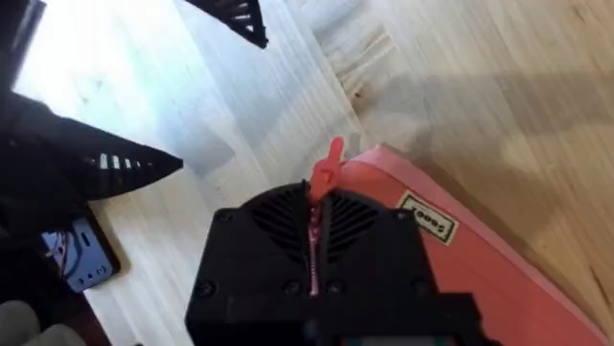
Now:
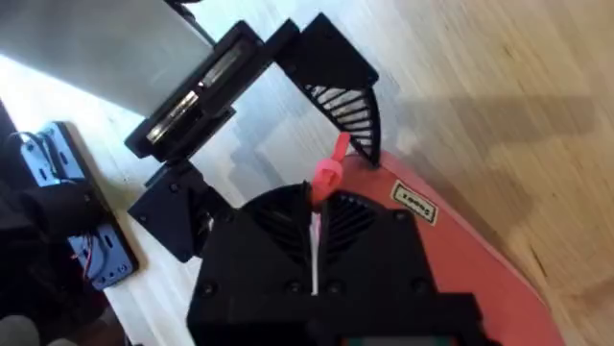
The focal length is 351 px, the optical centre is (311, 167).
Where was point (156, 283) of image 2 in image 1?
[141, 288]
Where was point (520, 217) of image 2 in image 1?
[580, 230]
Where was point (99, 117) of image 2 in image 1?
[70, 97]
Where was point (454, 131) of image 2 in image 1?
[499, 119]
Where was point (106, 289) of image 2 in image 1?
[85, 292]
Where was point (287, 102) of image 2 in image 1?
[284, 82]
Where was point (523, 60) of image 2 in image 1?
[599, 25]
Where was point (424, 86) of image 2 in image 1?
[463, 60]
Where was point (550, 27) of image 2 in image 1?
out of view
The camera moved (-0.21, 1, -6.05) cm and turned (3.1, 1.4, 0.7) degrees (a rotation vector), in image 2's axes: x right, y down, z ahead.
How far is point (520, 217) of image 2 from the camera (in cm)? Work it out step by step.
Match in image 1: (580, 230)
Lens distortion: small
Corrected for the turn = (580, 230) rotated by (-3.1, -1.4, -0.7) degrees = (570, 245)
Shift in x = 570 - 520 = 50 px
Pixels from centre = 570 - 311 = 259 px
Depth = (focal length * move right - pixels from centre * move ahead) / shift = (351 * (-0.21) - 259 * (-6.05)) / 50 = (-73.71 - (-1566.95)) / 50 = 1493.24 / 50 = 29.9 cm
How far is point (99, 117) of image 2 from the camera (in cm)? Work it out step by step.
Match in image 1: (70, 97)
Lens distortion: small
Corrected for the turn = (70, 97) rotated by (-3.1, -1.4, -0.7) degrees = (59, 119)
Shift in x = 59 - 99 = -40 px
Pixels from centre = 59 - 311 = -252 px
Depth = (focal length * move right - pixels from centre * move ahead) / shift = (351 * (-0.21) - (-252) * (-6.05)) / (-40) = (-73.71 - 1524.6) / (-40) = -1598.31 / (-40) = 40.0 cm
